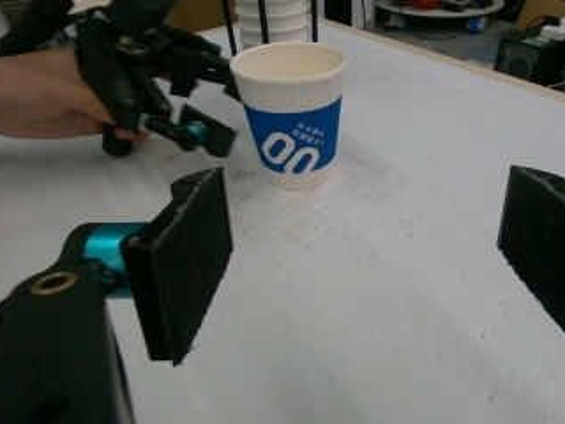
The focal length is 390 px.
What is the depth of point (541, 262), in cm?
9.1
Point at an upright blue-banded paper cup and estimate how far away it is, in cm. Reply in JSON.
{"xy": [292, 113], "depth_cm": 25.2}
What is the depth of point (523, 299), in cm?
21.9
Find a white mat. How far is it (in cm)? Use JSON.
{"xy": [421, 292], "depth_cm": 22.4}
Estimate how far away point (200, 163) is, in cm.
33.0
